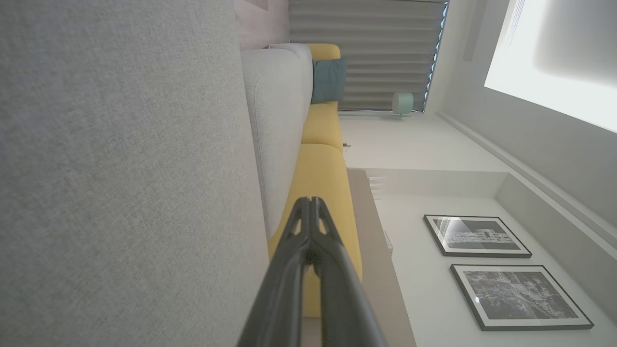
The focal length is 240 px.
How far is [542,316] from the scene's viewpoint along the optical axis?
123.7 centimetres

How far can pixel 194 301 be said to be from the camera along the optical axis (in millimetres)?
229

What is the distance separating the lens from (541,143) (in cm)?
201.5

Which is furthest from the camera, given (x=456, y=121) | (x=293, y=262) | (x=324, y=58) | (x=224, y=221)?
(x=456, y=121)

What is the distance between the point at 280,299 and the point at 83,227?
130 millimetres

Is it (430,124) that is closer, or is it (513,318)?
(513,318)

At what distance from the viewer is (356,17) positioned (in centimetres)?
309.9

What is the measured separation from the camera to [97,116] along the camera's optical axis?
0.417ft

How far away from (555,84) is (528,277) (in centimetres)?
171.1

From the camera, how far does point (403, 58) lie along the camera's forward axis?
3350 mm

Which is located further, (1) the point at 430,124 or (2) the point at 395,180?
(1) the point at 430,124

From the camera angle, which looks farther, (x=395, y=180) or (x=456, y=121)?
(x=456, y=121)

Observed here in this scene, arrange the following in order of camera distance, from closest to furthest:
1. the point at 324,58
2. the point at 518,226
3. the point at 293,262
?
the point at 293,262 < the point at 518,226 < the point at 324,58

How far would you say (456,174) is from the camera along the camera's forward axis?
2092 mm

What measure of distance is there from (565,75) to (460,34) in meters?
1.72

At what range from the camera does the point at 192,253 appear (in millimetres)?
221

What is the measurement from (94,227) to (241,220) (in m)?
0.22

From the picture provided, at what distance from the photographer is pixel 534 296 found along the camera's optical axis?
4.387ft

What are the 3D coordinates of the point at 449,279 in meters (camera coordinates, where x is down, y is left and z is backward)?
(0.597, -0.880, -1.442)

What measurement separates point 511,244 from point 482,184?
63.3 cm

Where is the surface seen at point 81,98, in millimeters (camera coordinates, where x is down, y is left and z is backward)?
(-45, 119, -118)

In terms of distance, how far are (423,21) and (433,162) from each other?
2209mm

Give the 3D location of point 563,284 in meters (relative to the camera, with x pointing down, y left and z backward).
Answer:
(0.638, -1.619, -1.401)
